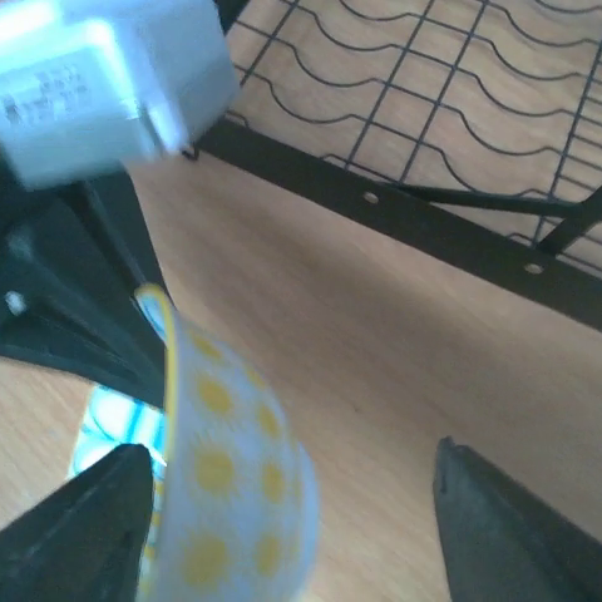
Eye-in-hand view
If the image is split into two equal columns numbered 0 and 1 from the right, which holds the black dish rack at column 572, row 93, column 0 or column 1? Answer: Column 0.
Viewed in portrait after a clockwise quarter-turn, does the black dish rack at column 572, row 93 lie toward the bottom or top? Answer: Bottom.
